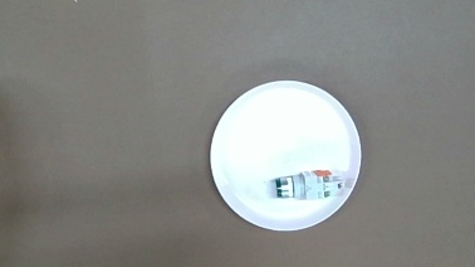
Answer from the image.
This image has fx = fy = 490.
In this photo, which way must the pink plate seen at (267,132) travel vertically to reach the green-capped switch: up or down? Down
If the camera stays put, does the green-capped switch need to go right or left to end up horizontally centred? Left
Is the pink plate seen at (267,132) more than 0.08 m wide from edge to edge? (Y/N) Y
